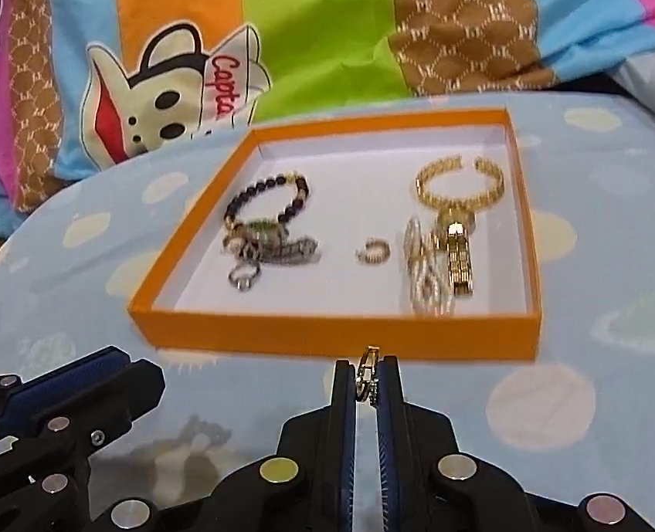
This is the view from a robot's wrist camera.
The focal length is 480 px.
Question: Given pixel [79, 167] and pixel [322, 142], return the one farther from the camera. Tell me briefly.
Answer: I think pixel [79, 167].

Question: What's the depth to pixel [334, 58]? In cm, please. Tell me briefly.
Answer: Roughly 43.4 cm from the viewpoint.

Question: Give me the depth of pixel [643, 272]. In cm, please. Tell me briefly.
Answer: Approximately 21.4 cm.

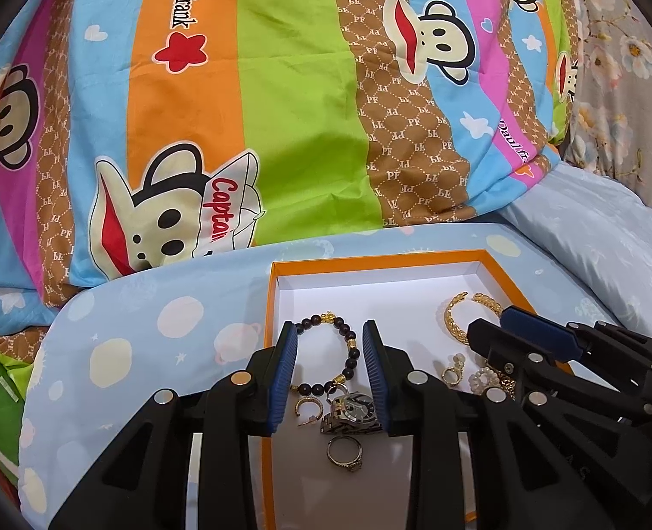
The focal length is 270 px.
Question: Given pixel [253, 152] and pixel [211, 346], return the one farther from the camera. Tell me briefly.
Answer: I think pixel [253, 152].

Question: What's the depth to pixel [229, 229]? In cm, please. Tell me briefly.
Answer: Roughly 28.1 cm from the viewpoint.

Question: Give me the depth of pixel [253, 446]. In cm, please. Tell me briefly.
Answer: Approximately 12.6 cm.

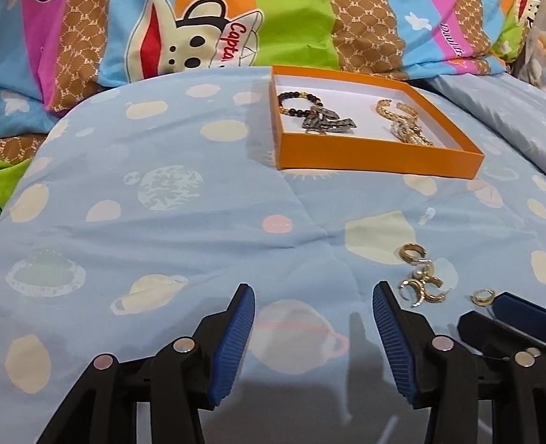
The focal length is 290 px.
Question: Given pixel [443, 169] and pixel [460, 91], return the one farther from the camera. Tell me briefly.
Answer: I think pixel [460, 91].

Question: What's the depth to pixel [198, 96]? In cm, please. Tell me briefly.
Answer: Roughly 32.4 cm from the viewpoint.

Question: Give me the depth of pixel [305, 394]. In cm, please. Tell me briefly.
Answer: Approximately 11.5 cm.

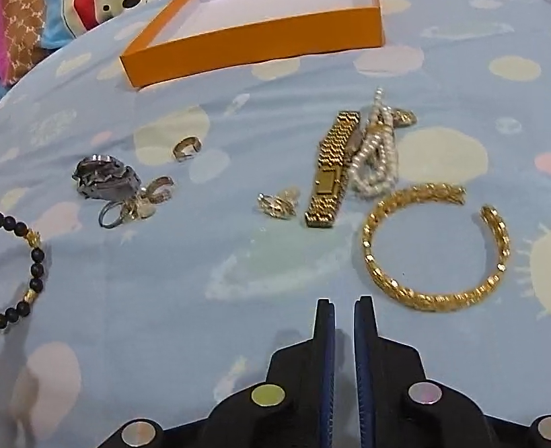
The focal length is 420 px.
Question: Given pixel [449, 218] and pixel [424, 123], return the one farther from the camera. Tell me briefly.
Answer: I think pixel [424, 123].

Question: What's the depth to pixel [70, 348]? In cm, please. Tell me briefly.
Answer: Roughly 17.2 cm from the viewpoint.

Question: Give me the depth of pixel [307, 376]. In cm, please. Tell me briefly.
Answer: Approximately 8.7 cm.

